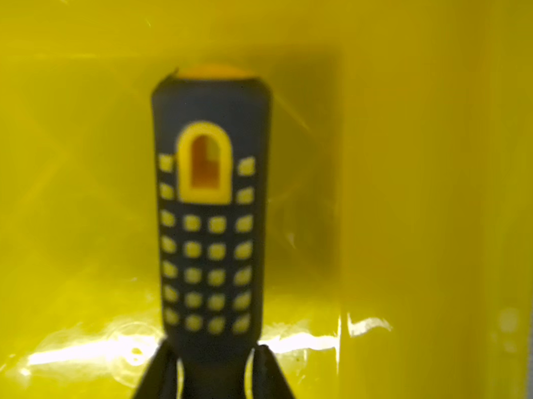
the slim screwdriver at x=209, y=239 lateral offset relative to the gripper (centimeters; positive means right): -0.3
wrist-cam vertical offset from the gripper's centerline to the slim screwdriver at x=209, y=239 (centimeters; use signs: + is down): -4.2
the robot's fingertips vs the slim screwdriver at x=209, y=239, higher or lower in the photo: lower
